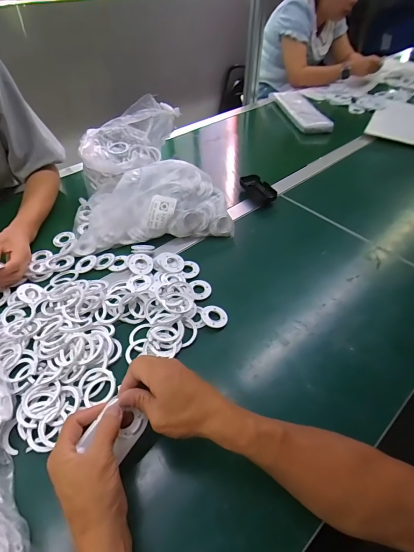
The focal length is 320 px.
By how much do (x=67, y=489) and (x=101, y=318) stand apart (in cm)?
25.8

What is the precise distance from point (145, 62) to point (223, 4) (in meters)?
0.548

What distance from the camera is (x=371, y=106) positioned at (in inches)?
44.97

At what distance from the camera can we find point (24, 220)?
0.629 metres

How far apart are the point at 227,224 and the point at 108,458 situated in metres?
0.476

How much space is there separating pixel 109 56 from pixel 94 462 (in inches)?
88.92

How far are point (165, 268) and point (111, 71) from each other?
1953 millimetres

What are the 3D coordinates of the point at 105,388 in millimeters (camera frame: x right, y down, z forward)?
(-142, 158, 443)

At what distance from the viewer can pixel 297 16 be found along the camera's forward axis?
1324 mm

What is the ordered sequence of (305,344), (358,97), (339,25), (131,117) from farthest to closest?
(339,25), (358,97), (131,117), (305,344)

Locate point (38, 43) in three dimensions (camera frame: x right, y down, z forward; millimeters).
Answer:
(-944, -1305, 1774)

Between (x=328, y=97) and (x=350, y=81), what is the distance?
0.626 ft

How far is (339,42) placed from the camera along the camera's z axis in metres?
1.639

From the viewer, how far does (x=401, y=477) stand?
0.314 meters

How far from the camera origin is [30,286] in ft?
1.849

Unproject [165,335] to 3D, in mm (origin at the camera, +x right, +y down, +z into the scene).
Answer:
(-64, 92, 492)

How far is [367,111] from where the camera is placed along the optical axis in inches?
44.18

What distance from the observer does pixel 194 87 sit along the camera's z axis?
6.511 ft

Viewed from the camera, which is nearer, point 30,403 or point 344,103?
point 30,403

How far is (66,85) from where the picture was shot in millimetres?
2002

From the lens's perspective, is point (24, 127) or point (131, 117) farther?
point (131, 117)

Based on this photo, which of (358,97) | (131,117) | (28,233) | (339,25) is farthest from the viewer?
(339,25)

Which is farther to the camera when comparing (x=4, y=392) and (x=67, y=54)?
(x=67, y=54)
